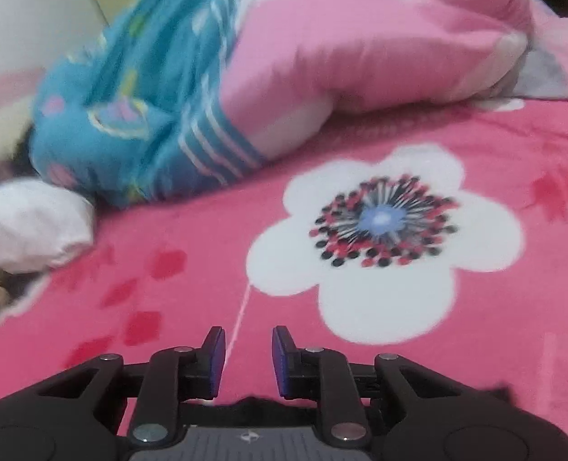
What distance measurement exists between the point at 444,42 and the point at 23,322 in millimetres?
675

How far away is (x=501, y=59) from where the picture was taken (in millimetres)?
357

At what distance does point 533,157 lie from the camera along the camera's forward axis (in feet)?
0.941

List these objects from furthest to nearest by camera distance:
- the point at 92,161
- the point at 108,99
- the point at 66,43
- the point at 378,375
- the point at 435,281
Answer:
the point at 66,43
the point at 108,99
the point at 92,161
the point at 435,281
the point at 378,375

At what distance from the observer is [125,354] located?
266mm

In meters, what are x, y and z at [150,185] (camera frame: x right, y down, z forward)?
(-0.189, -0.066, 0.455)

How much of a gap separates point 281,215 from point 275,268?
0.077 meters

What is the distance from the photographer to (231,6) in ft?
1.485

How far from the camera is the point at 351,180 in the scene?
359mm

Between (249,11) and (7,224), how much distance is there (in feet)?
1.646

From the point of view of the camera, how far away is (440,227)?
0.865 feet

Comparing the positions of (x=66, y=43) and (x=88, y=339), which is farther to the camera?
(x=66, y=43)

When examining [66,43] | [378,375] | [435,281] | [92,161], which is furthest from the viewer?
[66,43]

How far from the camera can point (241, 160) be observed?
41.2 centimetres

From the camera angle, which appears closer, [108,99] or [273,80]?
[273,80]

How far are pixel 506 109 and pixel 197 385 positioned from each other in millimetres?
492

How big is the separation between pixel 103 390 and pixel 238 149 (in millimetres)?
362

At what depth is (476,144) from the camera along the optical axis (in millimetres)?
333

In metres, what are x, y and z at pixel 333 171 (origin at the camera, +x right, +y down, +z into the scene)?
(0.057, -0.067, 0.382)

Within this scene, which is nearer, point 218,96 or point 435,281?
point 435,281

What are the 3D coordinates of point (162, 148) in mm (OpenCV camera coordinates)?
(-168, -118, 444)

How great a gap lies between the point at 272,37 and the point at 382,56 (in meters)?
0.134

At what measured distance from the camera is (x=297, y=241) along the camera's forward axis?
1.030 feet
